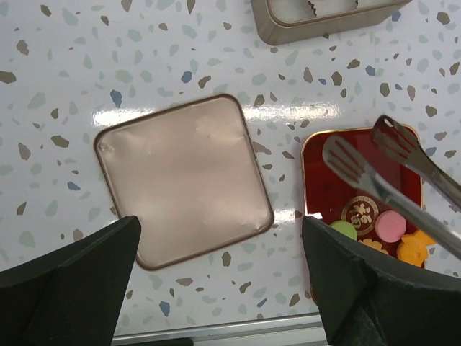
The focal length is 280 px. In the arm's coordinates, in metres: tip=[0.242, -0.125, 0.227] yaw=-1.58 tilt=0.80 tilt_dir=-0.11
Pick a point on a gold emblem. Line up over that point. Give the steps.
Gold emblem: at (361, 212)
Where the gripper would land: (208, 185)
Error right in the image ≈ 0.211 m
Error up in the image ≈ -0.037 m
Image right, in the arm's axes = (cos(yaw), sin(yaw)) = (cos(-1.58), sin(-1.58)) = (-0.009, -1.000)
Image up, in the arm's axes = (-sin(yaw), cos(yaw)) = (1.000, -0.009)
Move = error right * image right + error up * image up = 0.211 * (-0.009, -1.000) + (-0.037) * (1.000, -0.009) = (-0.039, -0.211) m
Goal = tip + move = (0.242, -0.125) + (-0.039, -0.211) = (0.203, -0.336) m
Length of the move = sqrt((-0.039)^2 + (-0.211)^2) = 0.215 m
Lined up before moving (within 0.02 m)? 0.215 >= 0.02, so no
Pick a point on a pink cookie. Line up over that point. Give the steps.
Pink cookie: at (391, 223)
Where the gripper would land: (208, 185)
Error right in the image ≈ 0.252 m
Error up in the image ≈ -0.053 m
Image right, in the arm's axes = (cos(yaw), sin(yaw)) = (cos(-1.58), sin(-1.58)) = (-0.009, -1.000)
Image up, in the arm's axes = (-sin(yaw), cos(yaw)) = (1.000, -0.009)
Move = error right * image right + error up * image up = 0.252 * (-0.009, -1.000) + (-0.053) * (1.000, -0.009) = (-0.055, -0.252) m
Goal = tip + move = (0.242, -0.125) + (-0.055, -0.252) = (0.187, -0.377) m
Length of the move = sqrt((-0.055)^2 + (-0.252)^2) = 0.258 m
Lined up before moving (within 0.02 m)? 0.258 >= 0.02, so no
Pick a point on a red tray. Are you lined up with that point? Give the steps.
Red tray: at (328, 197)
Where the gripper would land: (208, 185)
Error right in the image ≈ 0.163 m
Error up in the image ≈ -0.016 m
Image right, in the arm's axes = (cos(yaw), sin(yaw)) = (cos(-1.58), sin(-1.58)) = (-0.009, -1.000)
Image up, in the arm's axes = (-sin(yaw), cos(yaw)) = (1.000, -0.009)
Move = error right * image right + error up * image up = 0.163 * (-0.009, -1.000) + (-0.016) * (1.000, -0.009) = (-0.017, -0.163) m
Goal = tip + move = (0.242, -0.125) + (-0.017, -0.163) = (0.225, -0.288) m
Length of the move = sqrt((-0.017)^2 + (-0.163)^2) = 0.164 m
Lined up (within 0.02 m)? 0.164 >= 0.02, so no
